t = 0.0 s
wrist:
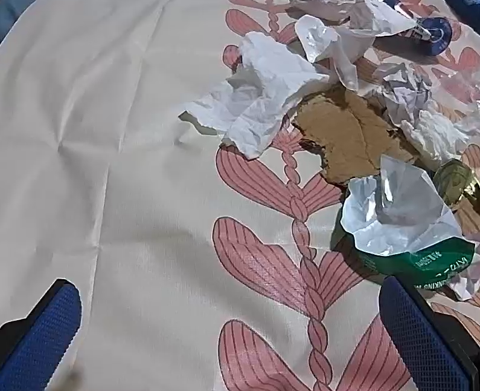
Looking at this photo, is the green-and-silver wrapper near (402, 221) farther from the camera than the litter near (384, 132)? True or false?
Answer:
false
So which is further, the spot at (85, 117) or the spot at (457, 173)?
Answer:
the spot at (85, 117)
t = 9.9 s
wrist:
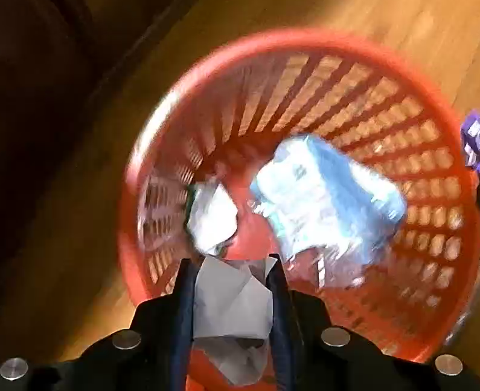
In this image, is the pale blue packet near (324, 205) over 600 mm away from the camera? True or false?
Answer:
false
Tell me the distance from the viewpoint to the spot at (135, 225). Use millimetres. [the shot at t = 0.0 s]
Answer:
approx. 225 mm
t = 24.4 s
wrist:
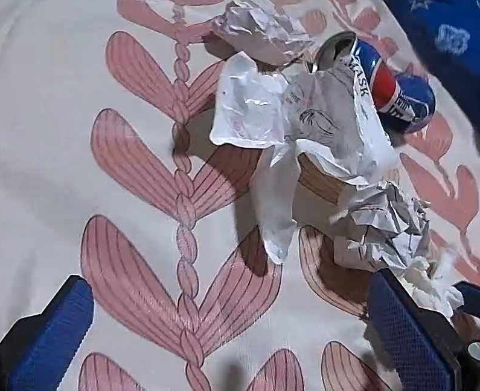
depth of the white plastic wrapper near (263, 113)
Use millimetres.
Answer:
approx. 208 mm
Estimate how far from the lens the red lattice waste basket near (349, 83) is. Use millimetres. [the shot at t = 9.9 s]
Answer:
approx. 261 mm
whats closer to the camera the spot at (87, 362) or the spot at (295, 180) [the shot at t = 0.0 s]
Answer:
the spot at (87, 362)
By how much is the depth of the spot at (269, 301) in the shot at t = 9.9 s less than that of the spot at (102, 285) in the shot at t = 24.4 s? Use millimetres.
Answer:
51 mm
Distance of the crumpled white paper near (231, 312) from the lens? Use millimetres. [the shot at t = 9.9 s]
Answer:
approx. 103 mm
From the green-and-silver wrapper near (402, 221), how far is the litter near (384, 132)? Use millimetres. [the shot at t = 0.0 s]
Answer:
approx. 92 mm
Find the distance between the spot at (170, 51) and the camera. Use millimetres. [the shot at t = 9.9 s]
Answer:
approx. 426 mm
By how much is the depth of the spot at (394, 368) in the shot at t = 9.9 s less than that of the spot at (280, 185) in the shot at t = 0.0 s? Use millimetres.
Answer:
174 mm
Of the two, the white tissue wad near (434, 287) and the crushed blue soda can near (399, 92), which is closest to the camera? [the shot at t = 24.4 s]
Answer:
the white tissue wad
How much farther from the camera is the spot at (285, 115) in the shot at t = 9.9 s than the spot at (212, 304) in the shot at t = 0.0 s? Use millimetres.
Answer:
148 mm
